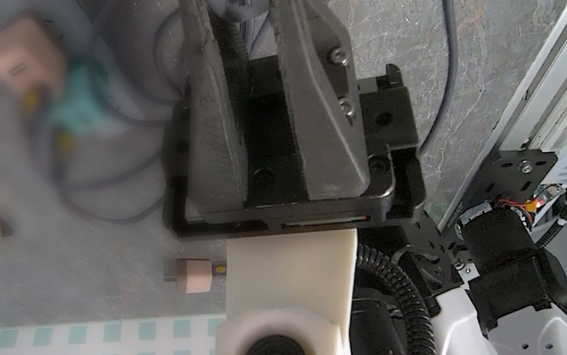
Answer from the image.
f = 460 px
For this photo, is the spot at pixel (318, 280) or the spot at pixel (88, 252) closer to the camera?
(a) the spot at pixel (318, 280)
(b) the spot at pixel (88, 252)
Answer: a
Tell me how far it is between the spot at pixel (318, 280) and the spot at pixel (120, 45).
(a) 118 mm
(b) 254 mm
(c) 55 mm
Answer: b
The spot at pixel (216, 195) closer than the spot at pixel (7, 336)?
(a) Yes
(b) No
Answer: a
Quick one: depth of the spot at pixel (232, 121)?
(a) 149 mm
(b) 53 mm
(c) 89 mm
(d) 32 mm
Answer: a
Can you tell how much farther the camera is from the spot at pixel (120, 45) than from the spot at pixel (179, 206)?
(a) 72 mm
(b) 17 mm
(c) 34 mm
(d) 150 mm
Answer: d
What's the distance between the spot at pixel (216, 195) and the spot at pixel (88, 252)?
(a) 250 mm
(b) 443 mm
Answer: b
